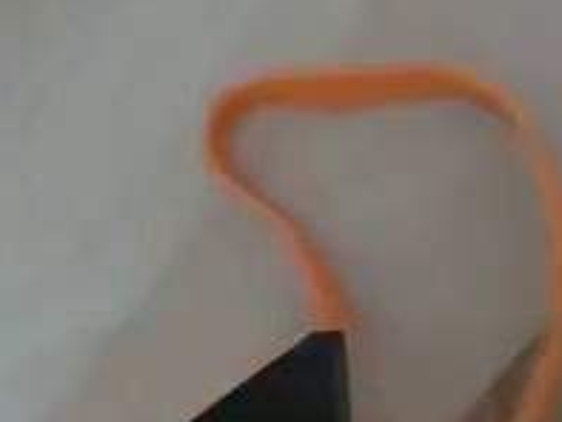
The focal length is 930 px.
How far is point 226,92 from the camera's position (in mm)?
128

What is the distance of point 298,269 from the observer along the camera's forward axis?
12.7cm

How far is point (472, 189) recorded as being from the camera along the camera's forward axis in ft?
0.40

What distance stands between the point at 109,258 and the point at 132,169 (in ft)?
0.04

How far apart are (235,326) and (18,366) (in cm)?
3.2

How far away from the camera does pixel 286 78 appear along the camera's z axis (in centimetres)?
12.7

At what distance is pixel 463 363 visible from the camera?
0.12 meters

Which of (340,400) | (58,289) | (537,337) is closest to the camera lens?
(340,400)

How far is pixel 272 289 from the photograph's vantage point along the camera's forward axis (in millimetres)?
128

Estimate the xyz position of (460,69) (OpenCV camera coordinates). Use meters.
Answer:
(0.024, -0.019, 0.121)

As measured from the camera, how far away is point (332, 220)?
12.6 centimetres

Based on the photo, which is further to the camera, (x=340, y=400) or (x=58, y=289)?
(x=58, y=289)

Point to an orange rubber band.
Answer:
(403, 286)

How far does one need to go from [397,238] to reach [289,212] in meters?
0.01

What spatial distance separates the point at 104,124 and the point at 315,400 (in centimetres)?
6.3

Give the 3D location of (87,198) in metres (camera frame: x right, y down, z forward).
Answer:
(-0.026, -0.002, 0.136)

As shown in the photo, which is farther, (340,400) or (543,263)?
(543,263)

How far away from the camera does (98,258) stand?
0.14m
